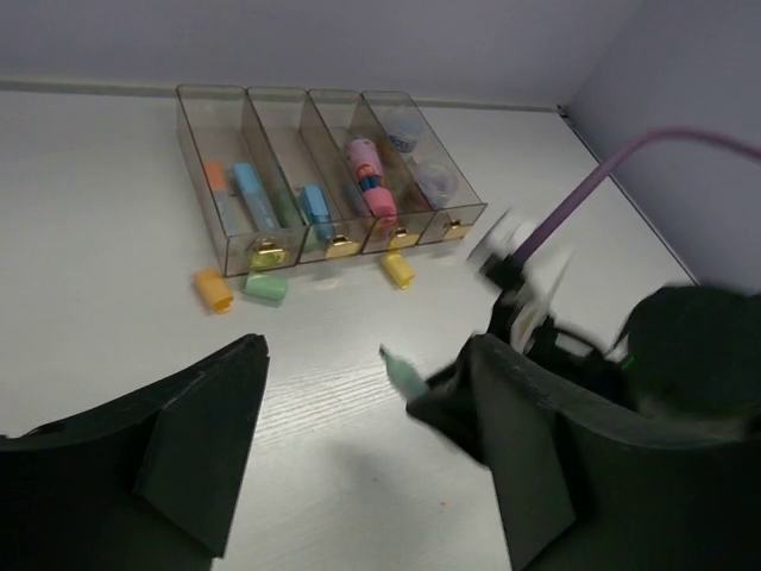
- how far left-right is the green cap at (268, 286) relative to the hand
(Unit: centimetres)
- Left by 10.7 cm.
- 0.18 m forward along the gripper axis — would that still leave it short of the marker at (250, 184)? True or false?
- True.
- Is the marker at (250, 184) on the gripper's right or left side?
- Left.
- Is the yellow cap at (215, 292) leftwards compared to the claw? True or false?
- True.
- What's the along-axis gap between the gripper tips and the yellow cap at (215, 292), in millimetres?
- 191 mm.
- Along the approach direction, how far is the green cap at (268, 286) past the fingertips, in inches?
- 8.3 in.
